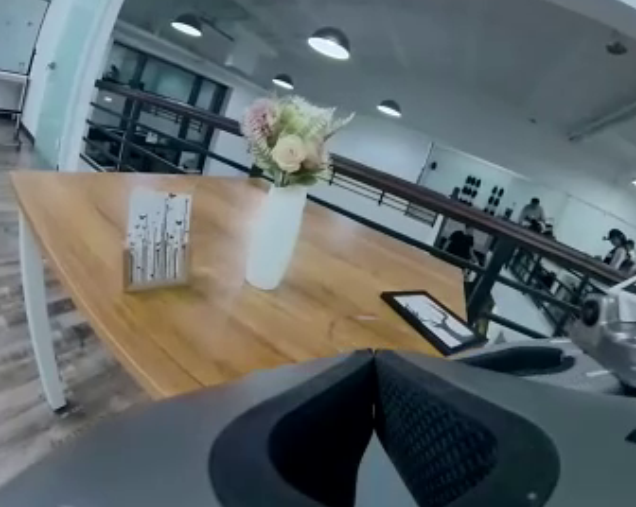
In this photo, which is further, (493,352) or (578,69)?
(578,69)

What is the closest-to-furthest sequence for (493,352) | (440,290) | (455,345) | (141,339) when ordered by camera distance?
(493,352) < (141,339) < (455,345) < (440,290)

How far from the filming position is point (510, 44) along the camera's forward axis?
2556mm

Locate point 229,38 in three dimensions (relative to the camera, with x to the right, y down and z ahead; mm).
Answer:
(-1791, -3895, 4439)

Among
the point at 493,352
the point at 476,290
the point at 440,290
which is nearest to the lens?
the point at 493,352

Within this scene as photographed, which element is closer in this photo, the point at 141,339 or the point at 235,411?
the point at 235,411

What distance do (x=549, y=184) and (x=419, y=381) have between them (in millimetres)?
6090

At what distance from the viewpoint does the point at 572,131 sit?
358.7 centimetres

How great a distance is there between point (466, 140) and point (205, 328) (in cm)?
562.5

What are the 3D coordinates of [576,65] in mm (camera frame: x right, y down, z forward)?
(3211, -2356, 2220)

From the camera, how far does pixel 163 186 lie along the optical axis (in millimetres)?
808

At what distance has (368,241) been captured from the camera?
98.5 cm

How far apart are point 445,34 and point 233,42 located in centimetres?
388.4

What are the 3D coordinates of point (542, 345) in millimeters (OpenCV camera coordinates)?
(150, 69, 157)

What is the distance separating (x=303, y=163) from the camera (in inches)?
15.65

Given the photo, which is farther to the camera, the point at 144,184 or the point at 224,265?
the point at 144,184

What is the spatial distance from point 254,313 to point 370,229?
797 millimetres

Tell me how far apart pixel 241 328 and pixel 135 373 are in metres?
0.15

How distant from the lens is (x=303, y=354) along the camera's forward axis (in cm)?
38.8

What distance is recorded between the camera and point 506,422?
56mm

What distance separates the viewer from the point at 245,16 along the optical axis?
13.703 ft

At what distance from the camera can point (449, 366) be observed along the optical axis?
3.52 inches

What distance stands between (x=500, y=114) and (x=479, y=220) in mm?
4740
